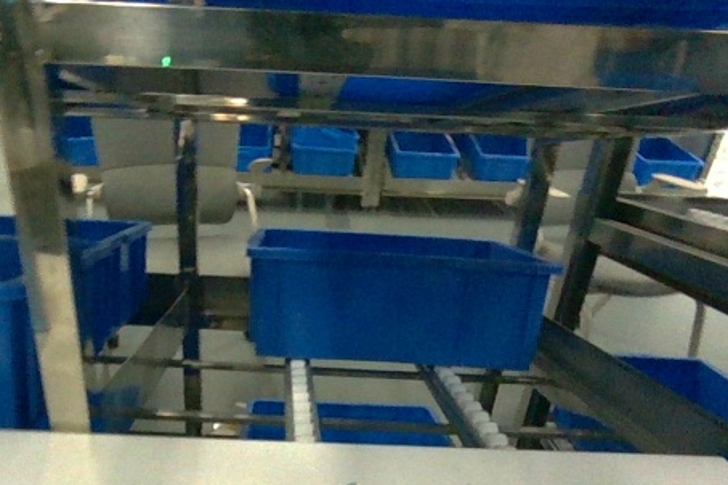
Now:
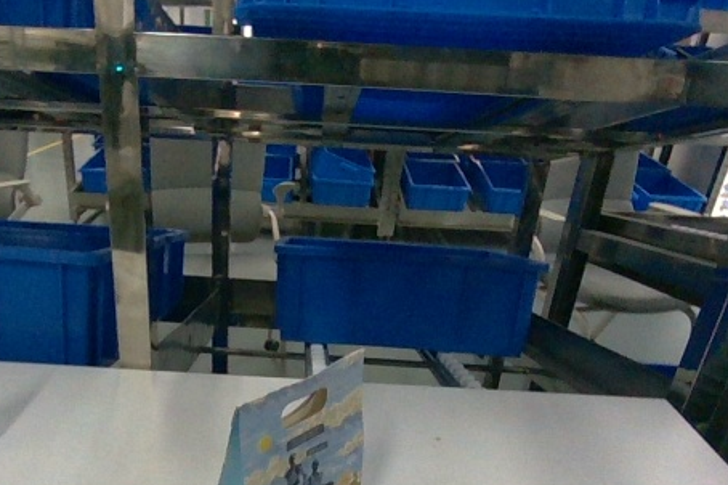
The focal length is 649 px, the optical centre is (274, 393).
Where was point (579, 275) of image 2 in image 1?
[590, 269]
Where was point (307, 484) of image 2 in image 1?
out of view
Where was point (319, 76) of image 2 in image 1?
[291, 61]
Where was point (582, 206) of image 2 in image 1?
[597, 192]
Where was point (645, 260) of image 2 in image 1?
[676, 263]
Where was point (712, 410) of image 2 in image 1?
out of view
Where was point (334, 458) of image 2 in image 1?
out of view
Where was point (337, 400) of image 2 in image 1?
out of view
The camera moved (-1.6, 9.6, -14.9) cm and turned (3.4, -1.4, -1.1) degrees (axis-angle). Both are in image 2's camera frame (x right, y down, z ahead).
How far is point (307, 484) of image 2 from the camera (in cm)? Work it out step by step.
Same point in image 1: out of view, so can't triangulate
Depth by eye ≈ 46.1 cm
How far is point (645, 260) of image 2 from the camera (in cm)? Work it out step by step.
Same point in image 1: (676, 263)
Lens distortion: small
Without the rotation = (676, 263) rotated by (-3.4, 1.4, 1.1) degrees = (696, 309)
Disparity in x = 696 - 645 = 51 px
Pixels from centre = 696 - 274 = 422 px
Depth = (focal length * move right - pixels from centre * move ahead) / disparity = (649 * (-1.6) - 422 * (-14.9)) / 51 = (-1038.4 - (-6287.8)) / 51 = 5249.4 / 51 = 102.9 cm
